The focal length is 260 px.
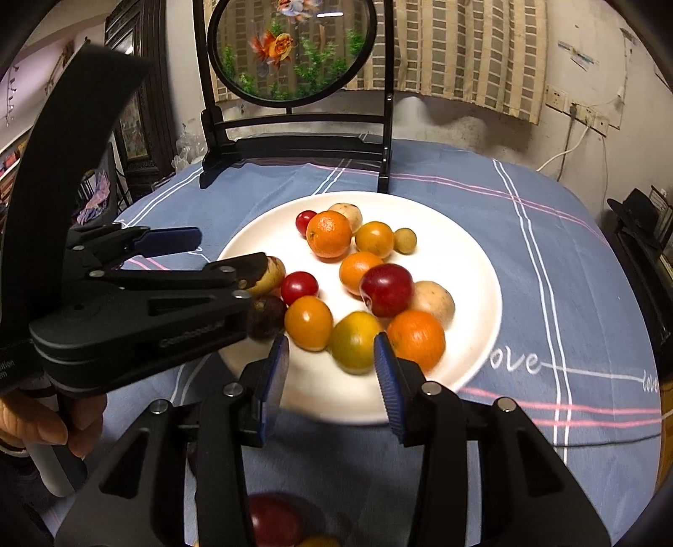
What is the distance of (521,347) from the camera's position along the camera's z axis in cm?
17.4

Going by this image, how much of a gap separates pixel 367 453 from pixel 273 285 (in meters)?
0.146

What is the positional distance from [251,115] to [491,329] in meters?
1.325

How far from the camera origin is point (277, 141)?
0.427 meters

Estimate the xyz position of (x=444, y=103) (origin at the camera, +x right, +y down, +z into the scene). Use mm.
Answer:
(423, -650, 757)

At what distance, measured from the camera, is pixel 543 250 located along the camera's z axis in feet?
0.810

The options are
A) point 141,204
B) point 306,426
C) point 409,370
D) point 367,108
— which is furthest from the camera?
point 367,108

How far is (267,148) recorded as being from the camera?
0.438 meters

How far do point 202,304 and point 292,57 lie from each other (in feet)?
1.403

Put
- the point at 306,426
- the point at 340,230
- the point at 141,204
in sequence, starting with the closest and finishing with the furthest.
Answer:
the point at 306,426 < the point at 340,230 < the point at 141,204

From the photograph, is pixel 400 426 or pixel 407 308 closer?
pixel 400 426

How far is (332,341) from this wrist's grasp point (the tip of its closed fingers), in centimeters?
4.3

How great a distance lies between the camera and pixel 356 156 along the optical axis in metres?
0.409

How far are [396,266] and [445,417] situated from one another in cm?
12.8

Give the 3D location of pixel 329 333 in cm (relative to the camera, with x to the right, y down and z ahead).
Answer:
(-0.3, 4.1, 17.9)

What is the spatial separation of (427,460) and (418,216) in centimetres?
26.3

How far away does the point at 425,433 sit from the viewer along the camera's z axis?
63 millimetres

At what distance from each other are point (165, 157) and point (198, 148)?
0.220m

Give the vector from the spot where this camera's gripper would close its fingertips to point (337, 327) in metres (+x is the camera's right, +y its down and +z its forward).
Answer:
(0.002, -0.002, 0.042)

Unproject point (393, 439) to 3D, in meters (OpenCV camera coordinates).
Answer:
(0.040, 0.109, 0.144)

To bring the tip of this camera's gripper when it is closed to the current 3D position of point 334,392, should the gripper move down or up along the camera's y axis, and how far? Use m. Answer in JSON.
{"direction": "down", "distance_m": 0.045}

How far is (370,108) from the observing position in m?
0.875

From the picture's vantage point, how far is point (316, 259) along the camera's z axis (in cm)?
26.4

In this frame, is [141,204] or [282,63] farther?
[141,204]

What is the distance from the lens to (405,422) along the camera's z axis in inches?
2.62

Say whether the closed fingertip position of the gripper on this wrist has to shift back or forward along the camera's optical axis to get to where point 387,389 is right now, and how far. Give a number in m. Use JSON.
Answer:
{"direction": "back", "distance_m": 0.038}
